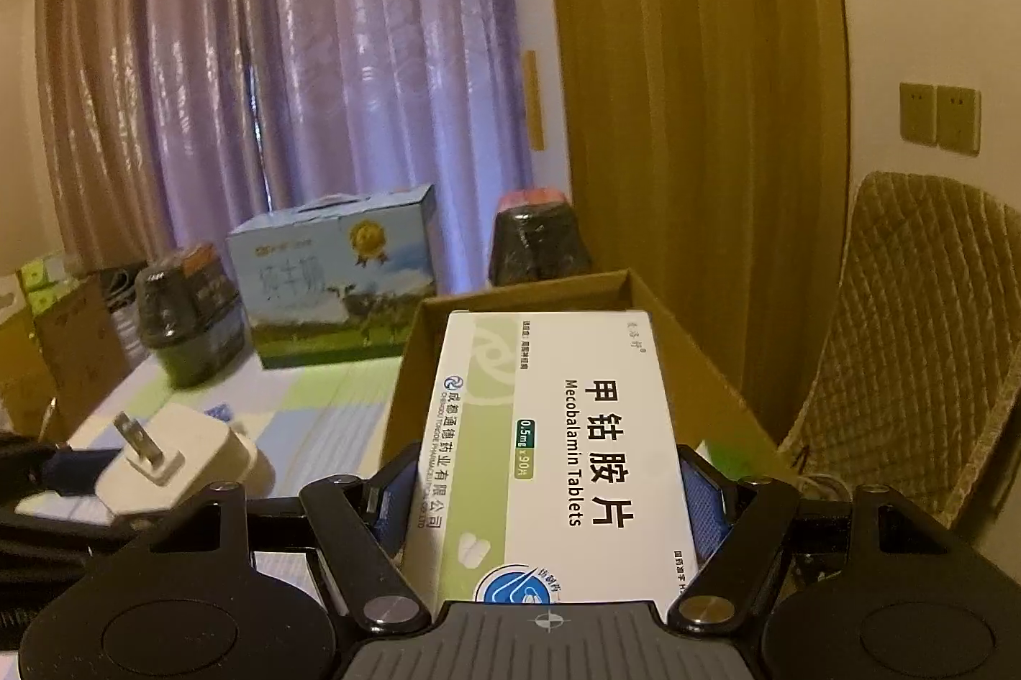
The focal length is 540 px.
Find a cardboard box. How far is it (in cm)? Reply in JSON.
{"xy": [335, 274], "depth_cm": 64.9}
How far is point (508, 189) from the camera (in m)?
1.578
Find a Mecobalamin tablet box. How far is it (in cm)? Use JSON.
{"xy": [547, 494], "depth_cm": 12.0}
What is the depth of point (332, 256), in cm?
63.9
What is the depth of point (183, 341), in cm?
62.5
